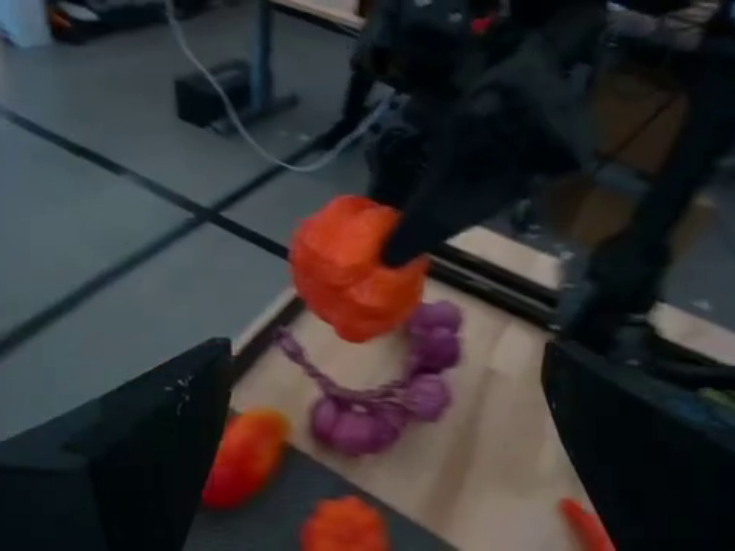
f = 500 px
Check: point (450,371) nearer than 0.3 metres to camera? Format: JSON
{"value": false}
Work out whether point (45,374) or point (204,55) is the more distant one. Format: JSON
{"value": "point (204,55)"}
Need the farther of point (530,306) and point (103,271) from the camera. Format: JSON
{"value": "point (103,271)"}
